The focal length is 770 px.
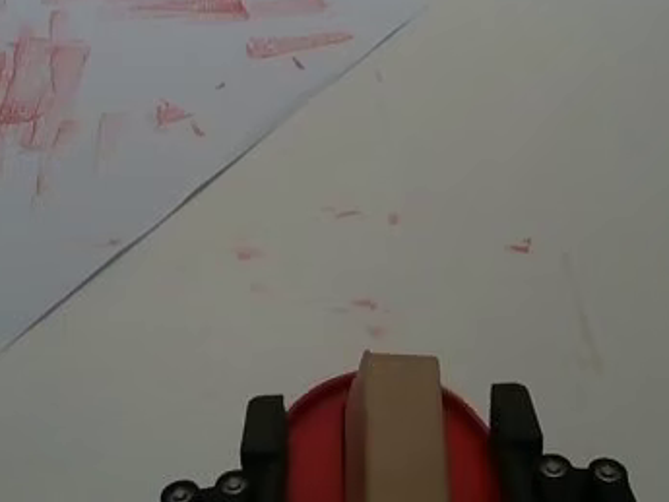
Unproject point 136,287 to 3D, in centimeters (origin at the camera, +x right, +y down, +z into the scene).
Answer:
(-6.0, 1.1, 23.6)

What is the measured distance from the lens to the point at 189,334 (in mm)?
229

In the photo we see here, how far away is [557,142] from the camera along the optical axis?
28.2 centimetres

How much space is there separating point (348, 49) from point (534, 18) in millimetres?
83

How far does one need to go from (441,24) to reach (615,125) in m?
0.081

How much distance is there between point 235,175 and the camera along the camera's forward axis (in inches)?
10.30

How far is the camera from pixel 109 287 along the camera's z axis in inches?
9.27

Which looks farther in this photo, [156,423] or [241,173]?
[241,173]

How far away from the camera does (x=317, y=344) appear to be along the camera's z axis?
0.758 ft

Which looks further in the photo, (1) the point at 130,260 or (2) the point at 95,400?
(1) the point at 130,260

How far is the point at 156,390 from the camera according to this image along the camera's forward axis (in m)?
0.220

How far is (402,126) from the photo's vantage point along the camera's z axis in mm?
280

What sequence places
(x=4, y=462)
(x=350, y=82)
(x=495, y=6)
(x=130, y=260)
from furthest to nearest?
(x=495, y=6) → (x=350, y=82) → (x=130, y=260) → (x=4, y=462)

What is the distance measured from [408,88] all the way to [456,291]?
89 mm

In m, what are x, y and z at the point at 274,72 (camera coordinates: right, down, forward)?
(-0.023, -0.068, 0.288)

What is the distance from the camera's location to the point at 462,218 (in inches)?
10.23

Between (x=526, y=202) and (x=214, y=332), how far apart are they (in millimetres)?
117

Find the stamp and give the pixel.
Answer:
(398, 456)
